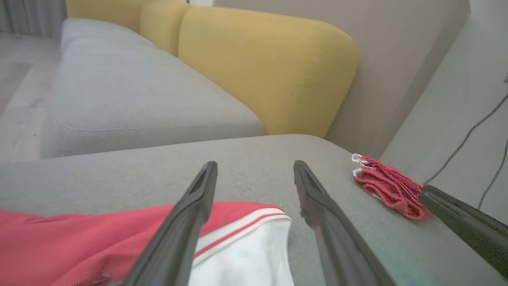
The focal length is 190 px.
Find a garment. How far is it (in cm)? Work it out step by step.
Location: (389, 186)
Edges: (382, 200), (400, 171)
Size in the image = sqrt((400 - 382)^2 + (200 - 171)^2) = 34 px
Actual size ≈ 6.1 cm
Distance = focal length * actual size / size in the image = 190 * 6.1 / 34 = 34.1 cm
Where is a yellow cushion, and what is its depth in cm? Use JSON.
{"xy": [279, 58], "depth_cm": 66.7}
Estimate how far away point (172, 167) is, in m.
0.275
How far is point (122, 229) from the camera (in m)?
0.153
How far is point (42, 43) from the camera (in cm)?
190.7
